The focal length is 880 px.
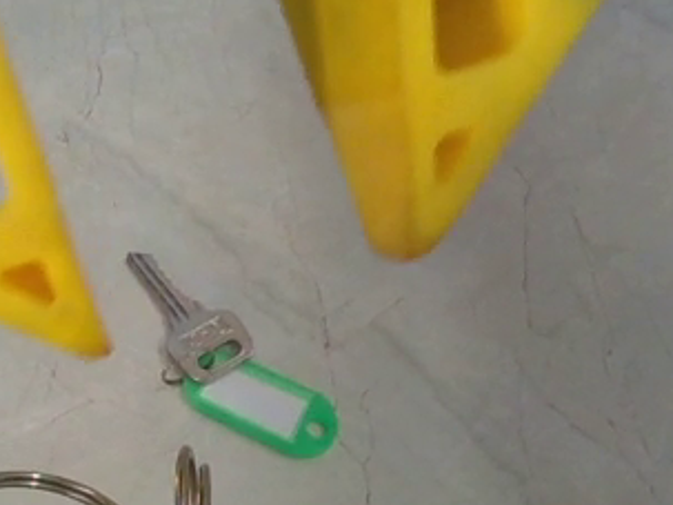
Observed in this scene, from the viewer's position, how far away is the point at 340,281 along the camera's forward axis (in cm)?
29.1

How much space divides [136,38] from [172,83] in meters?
0.027

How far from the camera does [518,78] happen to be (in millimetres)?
102

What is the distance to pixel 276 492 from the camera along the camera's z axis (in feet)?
0.804

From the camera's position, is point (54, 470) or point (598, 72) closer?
point (54, 470)

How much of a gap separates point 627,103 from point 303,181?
136 millimetres

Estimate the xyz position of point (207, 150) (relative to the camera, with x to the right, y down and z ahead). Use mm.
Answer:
(-46, -36, 313)

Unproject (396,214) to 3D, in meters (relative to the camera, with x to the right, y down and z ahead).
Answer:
(0.007, -0.004, 0.111)

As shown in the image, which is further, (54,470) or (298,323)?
(298,323)

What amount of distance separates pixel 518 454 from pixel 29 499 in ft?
0.471

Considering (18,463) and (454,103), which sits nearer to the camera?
(454,103)

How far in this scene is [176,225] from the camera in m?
0.291

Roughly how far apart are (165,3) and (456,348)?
0.592 feet

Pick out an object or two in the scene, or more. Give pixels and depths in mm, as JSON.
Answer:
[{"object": "green tag", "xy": [254, 397], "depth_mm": 260}, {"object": "keys", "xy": [196, 332], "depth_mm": 267}]

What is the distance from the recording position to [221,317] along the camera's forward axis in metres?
0.273

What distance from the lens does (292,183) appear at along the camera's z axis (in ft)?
1.021

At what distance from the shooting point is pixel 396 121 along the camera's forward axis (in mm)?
102

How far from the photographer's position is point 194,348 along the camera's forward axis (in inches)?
10.36
